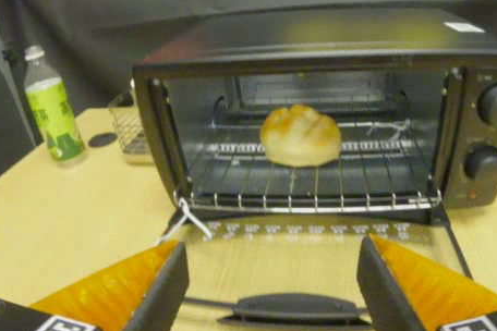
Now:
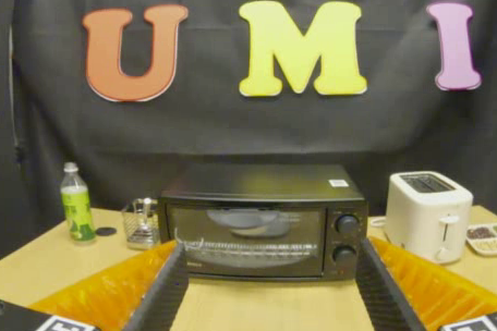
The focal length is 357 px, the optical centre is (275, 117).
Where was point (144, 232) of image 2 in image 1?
[143, 135]
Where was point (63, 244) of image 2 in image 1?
[46, 167]
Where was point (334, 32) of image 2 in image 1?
out of view
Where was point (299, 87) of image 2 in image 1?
out of view
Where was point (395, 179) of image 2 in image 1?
out of view
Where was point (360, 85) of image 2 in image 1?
out of view
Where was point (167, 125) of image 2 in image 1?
out of view
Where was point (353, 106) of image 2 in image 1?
out of view
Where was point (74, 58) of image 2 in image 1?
out of view
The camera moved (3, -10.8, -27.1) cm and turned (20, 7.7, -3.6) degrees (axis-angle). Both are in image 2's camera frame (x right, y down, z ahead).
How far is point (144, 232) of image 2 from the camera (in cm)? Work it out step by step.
Same point in image 1: (143, 135)
Lens distortion: too large to triangulate
Estimated depth: about 70.2 cm
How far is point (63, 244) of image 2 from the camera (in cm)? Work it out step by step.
Same point in image 1: (46, 167)
Lens distortion: too large to triangulate
Estimated depth: about 65.7 cm
